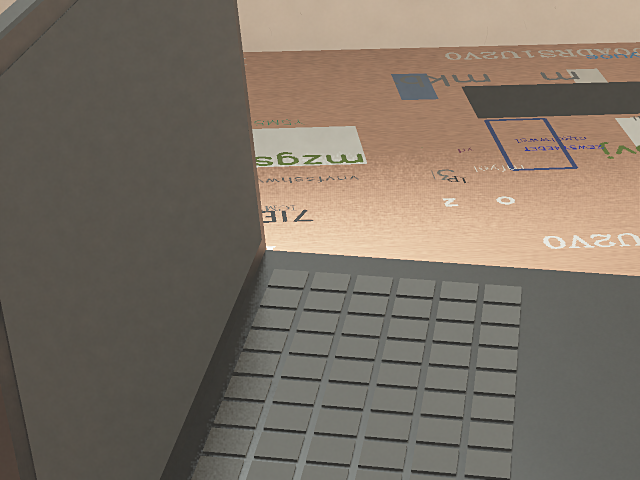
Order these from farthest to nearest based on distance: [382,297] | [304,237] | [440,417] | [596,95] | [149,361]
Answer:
[596,95]
[304,237]
[382,297]
[440,417]
[149,361]

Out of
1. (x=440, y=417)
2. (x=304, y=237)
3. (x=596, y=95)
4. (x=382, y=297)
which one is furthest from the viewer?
(x=596, y=95)

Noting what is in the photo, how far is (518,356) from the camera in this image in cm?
61.2

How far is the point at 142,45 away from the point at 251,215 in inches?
6.80

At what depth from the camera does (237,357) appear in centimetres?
61.0

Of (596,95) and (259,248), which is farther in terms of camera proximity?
(596,95)

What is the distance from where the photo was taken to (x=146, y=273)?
50.7cm

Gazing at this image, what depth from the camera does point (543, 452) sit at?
0.55 meters

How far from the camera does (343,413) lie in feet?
1.87

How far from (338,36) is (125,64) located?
520 mm

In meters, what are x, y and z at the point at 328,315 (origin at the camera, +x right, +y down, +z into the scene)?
(0.004, 0.032, 0.640)

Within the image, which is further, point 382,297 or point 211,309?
point 382,297

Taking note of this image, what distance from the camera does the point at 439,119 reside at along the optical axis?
88.6 cm

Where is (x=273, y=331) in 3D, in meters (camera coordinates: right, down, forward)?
(-0.019, 0.038, 0.627)

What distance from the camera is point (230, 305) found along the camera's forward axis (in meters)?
0.63

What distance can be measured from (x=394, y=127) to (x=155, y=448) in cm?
39.8

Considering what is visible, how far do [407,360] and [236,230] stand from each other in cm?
9.4

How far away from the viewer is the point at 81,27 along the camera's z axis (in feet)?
1.46

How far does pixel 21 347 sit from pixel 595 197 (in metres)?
0.45

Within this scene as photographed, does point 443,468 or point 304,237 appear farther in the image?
point 304,237

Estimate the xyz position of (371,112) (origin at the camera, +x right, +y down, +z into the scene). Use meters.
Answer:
(0.031, -0.076, 0.896)

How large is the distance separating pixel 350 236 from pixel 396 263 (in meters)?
0.06

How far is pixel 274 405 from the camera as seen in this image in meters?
0.57
